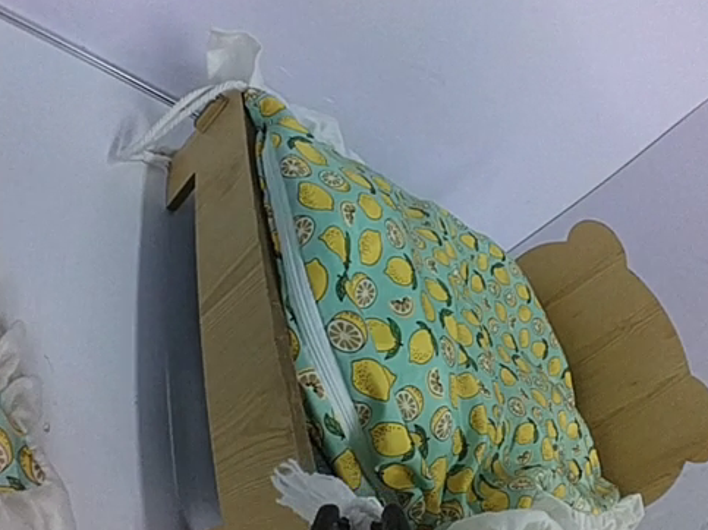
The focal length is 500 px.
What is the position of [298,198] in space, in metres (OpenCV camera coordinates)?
(-0.031, -0.037, 0.275)

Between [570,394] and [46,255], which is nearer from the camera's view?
[46,255]

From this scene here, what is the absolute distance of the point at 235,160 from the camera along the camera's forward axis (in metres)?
0.329

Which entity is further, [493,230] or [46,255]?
[493,230]

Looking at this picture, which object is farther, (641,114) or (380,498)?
(641,114)

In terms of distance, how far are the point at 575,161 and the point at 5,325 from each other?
0.862m

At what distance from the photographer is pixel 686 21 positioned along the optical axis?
2.014 feet

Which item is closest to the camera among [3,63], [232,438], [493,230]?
[232,438]

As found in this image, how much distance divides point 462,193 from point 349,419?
63.6 cm

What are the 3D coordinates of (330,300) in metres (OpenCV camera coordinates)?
(-0.012, 0.018, 0.246)

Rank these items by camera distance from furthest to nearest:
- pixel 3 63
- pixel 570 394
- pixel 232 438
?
pixel 570 394
pixel 3 63
pixel 232 438

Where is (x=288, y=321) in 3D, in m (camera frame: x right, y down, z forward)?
(-0.033, 0.028, 0.246)

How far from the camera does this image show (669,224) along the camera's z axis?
0.771 m

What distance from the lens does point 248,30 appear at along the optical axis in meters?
0.517

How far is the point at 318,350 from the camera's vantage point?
241 millimetres

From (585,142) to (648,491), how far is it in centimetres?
58.2

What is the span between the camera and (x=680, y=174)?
2.549ft

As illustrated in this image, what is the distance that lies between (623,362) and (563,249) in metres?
0.179

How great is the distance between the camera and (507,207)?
88.2cm

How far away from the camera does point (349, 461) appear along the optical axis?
0.244 m

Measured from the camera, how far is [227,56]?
37.2cm

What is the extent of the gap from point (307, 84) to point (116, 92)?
240mm

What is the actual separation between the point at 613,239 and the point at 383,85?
1.186ft
